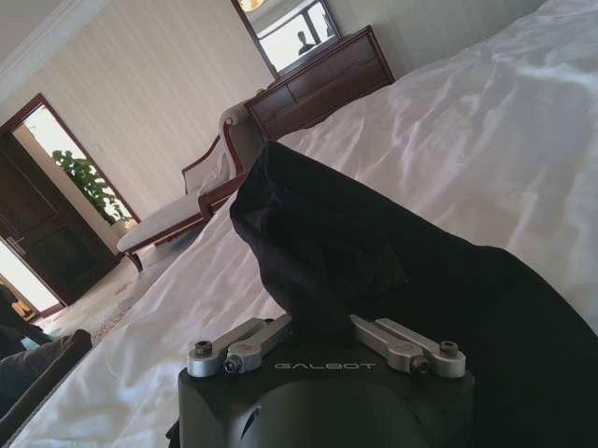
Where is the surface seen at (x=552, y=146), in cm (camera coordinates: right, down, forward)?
(31.3, -10.0, 44.2)

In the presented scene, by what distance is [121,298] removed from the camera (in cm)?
334.6

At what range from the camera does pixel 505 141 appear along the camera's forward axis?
503 mm

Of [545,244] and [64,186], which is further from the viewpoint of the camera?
[64,186]

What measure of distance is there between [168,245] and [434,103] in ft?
12.33

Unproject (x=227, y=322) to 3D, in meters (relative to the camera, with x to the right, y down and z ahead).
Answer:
(-0.092, 0.129, 0.501)

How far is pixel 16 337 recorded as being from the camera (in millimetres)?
2800

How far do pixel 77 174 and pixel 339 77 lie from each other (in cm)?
408.1

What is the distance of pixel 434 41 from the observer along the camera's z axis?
3.03 m

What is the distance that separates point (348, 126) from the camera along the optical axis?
112.0cm

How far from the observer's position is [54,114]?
13.048 feet

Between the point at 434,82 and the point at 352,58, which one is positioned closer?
the point at 434,82

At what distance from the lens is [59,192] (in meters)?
4.44

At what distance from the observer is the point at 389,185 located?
587 mm

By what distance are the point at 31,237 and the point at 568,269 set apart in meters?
4.88

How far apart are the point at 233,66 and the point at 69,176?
9.450 ft

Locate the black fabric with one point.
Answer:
[374,253]

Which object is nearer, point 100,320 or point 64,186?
point 100,320
